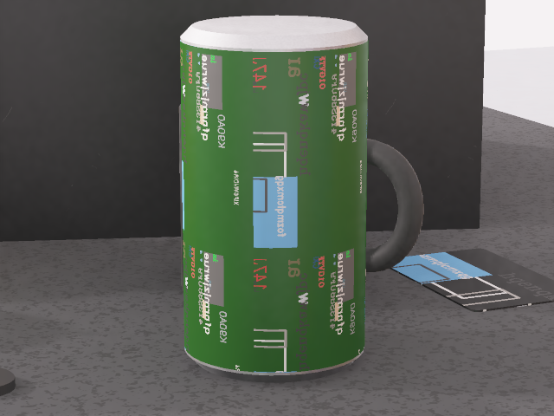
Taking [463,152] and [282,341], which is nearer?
[282,341]

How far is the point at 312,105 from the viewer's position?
56.4 cm

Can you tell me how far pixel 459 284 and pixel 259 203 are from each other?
0.540 ft

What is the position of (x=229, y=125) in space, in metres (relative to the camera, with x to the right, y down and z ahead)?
(-0.016, -0.028, 0.567)

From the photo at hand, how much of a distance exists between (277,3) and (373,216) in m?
0.112

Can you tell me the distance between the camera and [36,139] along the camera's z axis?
77.4 centimetres

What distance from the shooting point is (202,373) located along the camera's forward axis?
598mm

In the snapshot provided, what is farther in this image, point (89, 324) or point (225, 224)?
point (89, 324)

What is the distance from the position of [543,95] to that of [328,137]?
4.661 meters

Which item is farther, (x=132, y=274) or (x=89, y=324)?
(x=132, y=274)

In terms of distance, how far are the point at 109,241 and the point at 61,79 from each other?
0.079 metres

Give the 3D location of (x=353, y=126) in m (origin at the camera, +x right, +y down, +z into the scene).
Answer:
(0.026, -0.028, 0.578)

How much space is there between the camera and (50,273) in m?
0.729

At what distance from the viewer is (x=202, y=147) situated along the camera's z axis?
0.576 m

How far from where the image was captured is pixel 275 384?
586 mm

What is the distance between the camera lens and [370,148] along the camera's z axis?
2.168 ft

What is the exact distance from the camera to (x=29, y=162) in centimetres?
77.6
